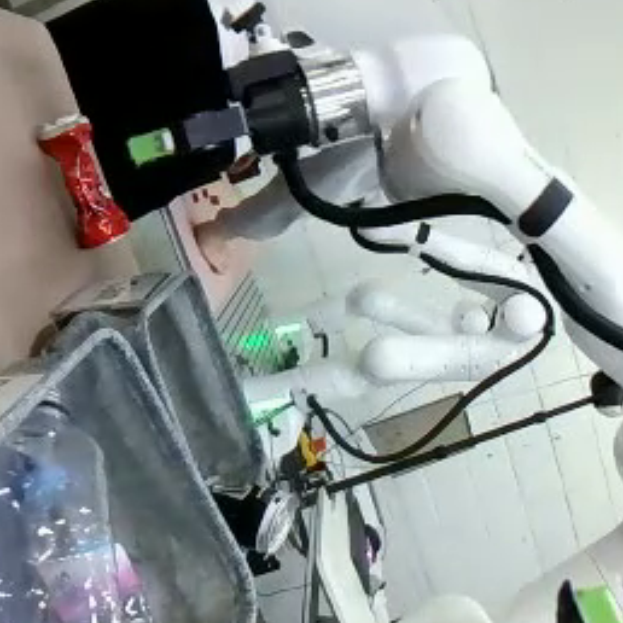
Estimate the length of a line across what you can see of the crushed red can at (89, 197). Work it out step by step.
True size ≈ 12.6 cm
Endpoints: (58, 119), (108, 242)
Size in pixels = √((108 - 58)² + (242 - 119)²) = 133 px
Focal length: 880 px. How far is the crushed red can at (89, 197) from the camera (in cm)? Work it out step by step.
Distance from the camera = focal length × true size / size in pixels = 880 × 12.6 / 133 = 83.4 cm
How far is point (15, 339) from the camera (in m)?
0.625
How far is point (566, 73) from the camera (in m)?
3.031
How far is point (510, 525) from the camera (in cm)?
361.6
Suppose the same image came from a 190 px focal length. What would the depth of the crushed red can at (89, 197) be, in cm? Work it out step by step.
Distance from the camera = focal length × true size / size in pixels = 190 × 12.6 / 133 = 18.0 cm
